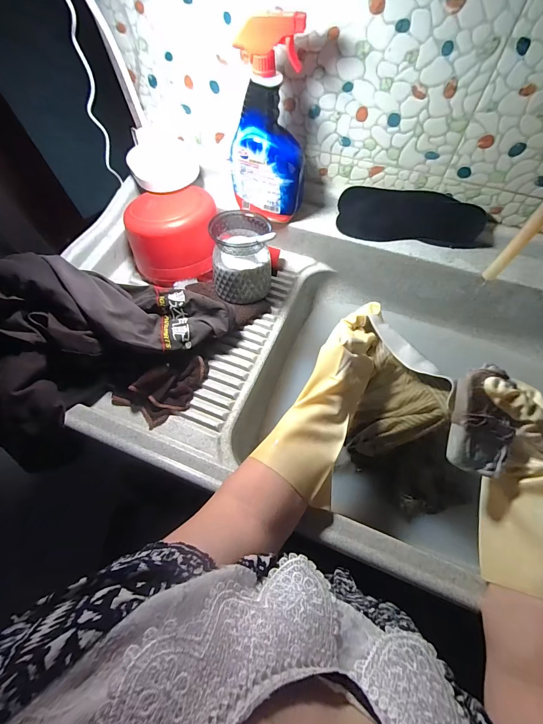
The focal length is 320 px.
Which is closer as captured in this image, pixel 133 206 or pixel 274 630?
pixel 274 630

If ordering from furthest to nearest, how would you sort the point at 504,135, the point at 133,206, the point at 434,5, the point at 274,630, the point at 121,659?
the point at 133,206, the point at 504,135, the point at 434,5, the point at 274,630, the point at 121,659

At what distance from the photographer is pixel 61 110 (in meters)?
1.108

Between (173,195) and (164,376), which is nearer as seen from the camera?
(164,376)

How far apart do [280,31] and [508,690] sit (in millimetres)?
723

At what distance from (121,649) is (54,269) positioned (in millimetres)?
471

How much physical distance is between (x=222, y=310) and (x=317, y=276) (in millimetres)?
256

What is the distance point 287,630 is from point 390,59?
626 millimetres

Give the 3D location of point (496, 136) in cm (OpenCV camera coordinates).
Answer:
(31.1, -31.1, 44.9)

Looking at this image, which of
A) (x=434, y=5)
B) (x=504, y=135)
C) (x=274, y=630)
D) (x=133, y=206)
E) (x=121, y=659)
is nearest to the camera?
(x=121, y=659)

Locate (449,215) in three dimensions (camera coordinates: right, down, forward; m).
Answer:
(0.304, -0.250, 0.553)

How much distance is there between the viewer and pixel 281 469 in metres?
0.367

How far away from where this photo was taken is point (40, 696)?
5.38 inches

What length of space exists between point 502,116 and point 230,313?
0.454 metres

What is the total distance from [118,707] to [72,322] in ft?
1.423

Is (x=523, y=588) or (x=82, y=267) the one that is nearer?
(x=523, y=588)

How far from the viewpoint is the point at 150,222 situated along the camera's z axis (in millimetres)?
532

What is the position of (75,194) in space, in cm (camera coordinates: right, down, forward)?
(-72.2, -61.8, 119.7)

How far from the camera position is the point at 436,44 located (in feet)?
1.297

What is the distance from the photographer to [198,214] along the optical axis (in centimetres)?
55.3

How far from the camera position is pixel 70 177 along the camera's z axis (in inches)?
45.68

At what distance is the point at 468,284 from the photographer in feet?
1.858

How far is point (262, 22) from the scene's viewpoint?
1.281 ft
